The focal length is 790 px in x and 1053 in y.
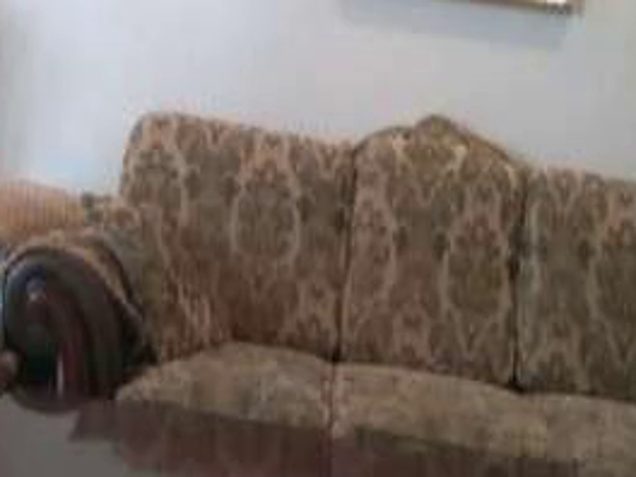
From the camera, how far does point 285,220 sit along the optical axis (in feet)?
8.160

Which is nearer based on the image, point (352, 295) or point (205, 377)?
point (205, 377)

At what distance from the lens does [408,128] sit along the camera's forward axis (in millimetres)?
2659

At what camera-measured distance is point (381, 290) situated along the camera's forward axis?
8.094ft

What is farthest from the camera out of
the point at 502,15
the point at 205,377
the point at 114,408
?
the point at 502,15

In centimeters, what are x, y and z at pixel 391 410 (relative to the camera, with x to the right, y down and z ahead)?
(17.2, 31.6, 193.7)

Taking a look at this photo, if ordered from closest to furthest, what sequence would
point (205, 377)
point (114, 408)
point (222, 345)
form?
1. point (114, 408)
2. point (205, 377)
3. point (222, 345)

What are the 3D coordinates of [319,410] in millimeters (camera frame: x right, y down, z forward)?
(-4, 319, 1942)

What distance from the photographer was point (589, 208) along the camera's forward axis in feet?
8.150

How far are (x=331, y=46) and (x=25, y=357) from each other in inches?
53.59

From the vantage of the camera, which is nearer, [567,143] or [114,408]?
[114,408]

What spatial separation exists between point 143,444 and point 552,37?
1956 millimetres

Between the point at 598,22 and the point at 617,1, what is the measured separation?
0.080 metres

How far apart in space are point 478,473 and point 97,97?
1.857m

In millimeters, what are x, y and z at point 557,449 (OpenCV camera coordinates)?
(560, 375, 1906)

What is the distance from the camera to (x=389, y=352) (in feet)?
7.999

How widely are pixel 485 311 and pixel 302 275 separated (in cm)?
56.7

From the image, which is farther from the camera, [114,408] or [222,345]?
[222,345]

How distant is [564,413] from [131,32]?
1733mm

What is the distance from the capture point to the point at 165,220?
2.291 m

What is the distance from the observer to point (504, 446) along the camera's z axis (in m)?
1.860

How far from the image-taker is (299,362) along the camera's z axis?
2281 millimetres

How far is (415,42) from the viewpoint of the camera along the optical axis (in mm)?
2780
